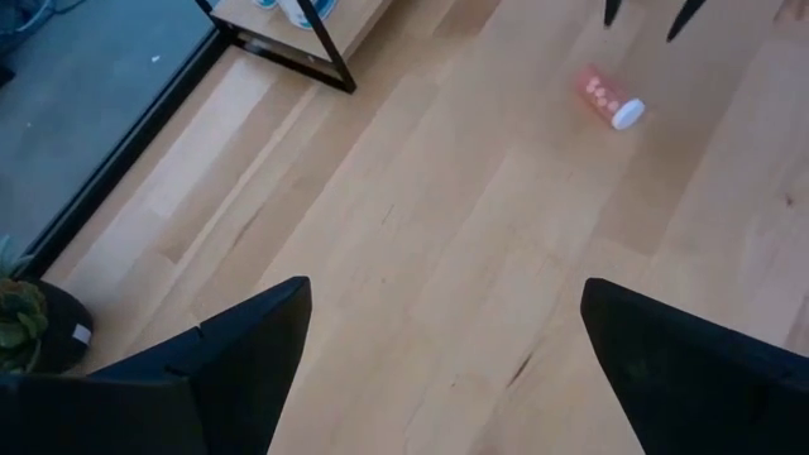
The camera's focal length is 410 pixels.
end-effector offset to the white round cap at pixel (x=630, y=111): 183 millimeters to the right, 33 millimeters up, 273 millimeters forward
